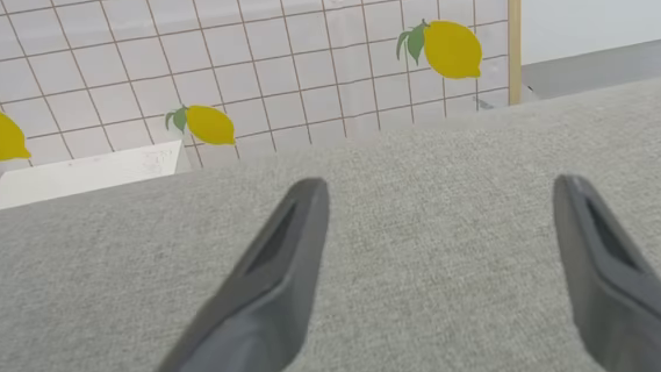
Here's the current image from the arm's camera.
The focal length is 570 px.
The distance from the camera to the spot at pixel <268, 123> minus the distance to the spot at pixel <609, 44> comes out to -21 centimetres.
